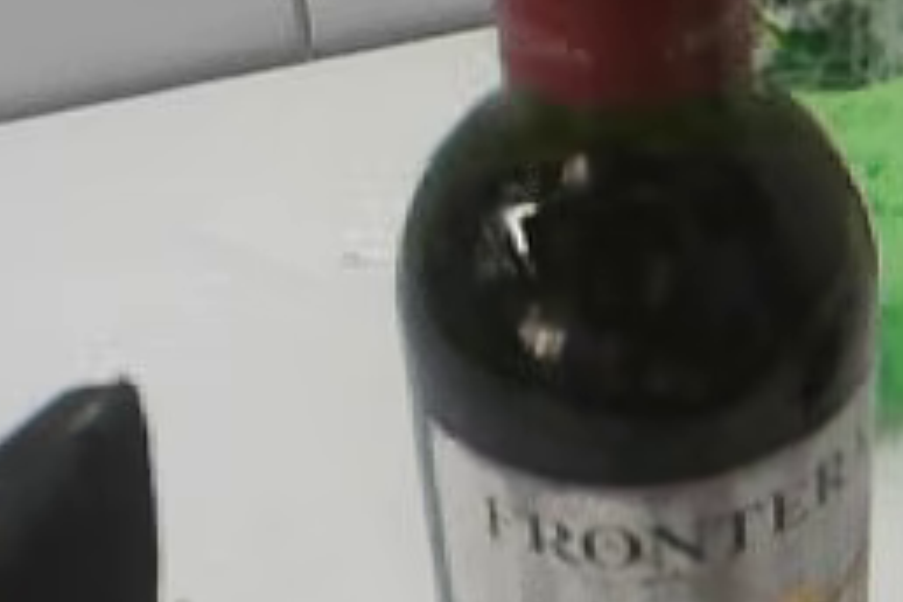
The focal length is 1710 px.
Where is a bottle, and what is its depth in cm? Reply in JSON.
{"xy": [642, 264], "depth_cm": 18.5}
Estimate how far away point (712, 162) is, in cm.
18.7
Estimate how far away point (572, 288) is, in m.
0.186
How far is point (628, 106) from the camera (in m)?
0.187
